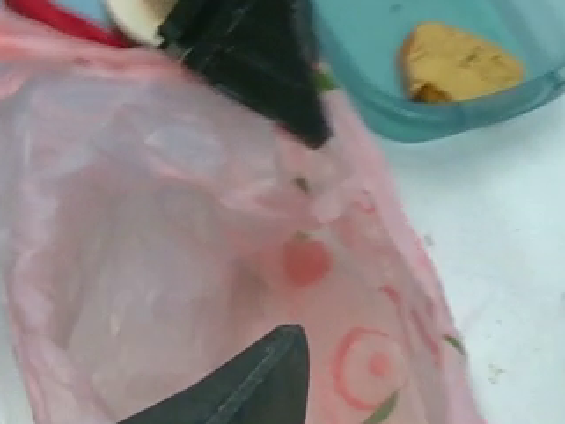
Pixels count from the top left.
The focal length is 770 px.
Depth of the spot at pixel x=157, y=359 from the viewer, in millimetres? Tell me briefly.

That's 484 millimetres.

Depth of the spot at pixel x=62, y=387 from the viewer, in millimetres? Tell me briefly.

That's 372 millimetres.

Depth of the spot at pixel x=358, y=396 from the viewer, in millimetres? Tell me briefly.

That's 572 millimetres.

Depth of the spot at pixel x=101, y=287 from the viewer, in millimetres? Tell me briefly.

That's 448 millimetres.

